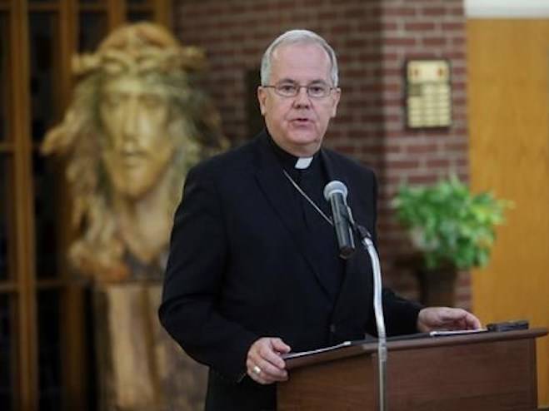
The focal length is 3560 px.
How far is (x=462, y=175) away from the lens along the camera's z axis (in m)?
19.3

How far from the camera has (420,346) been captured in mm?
8297

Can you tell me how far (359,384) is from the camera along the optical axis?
8.23 m

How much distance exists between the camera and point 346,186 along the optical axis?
31.2 feet

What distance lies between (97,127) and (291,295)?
9.40 meters

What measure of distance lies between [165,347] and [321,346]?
29.1 feet

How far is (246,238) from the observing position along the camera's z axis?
30.0ft

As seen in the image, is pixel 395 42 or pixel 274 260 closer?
pixel 274 260

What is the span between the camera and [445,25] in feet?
62.8

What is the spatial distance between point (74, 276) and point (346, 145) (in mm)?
1623

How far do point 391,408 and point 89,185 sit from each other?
1047 cm

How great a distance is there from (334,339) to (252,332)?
245 mm

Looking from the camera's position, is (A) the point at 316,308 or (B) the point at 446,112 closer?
(A) the point at 316,308

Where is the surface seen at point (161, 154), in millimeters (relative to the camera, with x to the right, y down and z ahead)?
(-578, -262, 18172)

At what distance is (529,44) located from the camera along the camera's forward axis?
64.7 feet

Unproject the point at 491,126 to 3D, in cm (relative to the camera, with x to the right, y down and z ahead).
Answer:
(119, -44, 1961)

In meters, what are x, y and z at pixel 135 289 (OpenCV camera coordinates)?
(-0.71, 0.43, 18.13)

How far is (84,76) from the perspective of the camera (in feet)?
62.0

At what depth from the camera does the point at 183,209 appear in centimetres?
923

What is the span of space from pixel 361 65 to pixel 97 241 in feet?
5.90

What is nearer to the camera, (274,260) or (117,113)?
(274,260)
